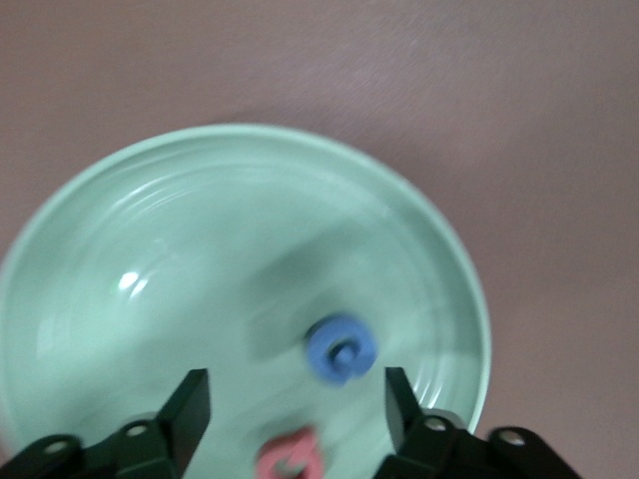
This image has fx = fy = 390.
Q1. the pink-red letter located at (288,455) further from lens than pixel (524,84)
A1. yes

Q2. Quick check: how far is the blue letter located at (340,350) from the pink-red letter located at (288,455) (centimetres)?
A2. 6.1 centimetres

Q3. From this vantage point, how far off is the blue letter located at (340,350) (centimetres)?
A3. 17.2 centimetres

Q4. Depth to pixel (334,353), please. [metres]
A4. 0.173 metres

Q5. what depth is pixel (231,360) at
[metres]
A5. 0.177 metres

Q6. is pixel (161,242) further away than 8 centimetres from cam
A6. yes

